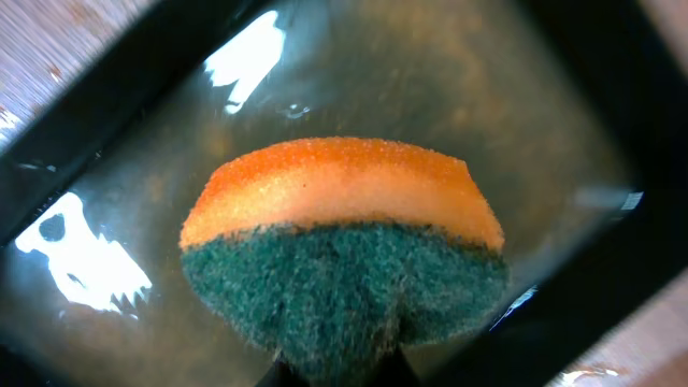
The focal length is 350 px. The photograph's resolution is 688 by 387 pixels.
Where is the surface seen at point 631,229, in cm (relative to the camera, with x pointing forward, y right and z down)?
(15.0, 12.5, 1.5)

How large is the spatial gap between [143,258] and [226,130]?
0.212ft

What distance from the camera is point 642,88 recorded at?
0.129 meters

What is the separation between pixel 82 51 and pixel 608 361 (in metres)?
0.277

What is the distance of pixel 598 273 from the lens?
147mm

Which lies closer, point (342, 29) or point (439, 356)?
point (342, 29)

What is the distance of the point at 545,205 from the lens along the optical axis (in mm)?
155

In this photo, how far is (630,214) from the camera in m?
0.155

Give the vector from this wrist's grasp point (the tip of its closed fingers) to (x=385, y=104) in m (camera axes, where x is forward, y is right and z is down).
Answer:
(0.048, 0.018, -0.071)

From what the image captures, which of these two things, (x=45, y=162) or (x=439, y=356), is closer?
(x=45, y=162)

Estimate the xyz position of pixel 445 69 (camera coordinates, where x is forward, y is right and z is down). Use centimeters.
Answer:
(14.2, 4.1, -5.1)

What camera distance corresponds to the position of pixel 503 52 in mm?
143

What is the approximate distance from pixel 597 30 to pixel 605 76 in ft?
0.069

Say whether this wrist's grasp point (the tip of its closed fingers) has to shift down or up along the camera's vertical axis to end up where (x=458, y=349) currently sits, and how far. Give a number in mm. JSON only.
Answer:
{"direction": "down", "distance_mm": 39}

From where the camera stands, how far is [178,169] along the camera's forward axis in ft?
0.464

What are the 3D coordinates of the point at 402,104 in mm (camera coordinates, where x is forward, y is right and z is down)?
(144, 24, -37)

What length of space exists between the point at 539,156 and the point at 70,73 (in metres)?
0.194

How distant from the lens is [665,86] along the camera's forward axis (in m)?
0.121

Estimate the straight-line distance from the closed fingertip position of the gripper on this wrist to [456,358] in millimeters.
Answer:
97

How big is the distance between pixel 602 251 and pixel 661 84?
0.071 metres

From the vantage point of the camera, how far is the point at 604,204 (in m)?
0.157

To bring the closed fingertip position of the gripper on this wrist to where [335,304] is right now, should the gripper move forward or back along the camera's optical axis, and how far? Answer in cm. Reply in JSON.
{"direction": "back", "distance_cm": 3.9}

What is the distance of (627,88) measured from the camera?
0.135 m

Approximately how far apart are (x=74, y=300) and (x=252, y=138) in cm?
10.3
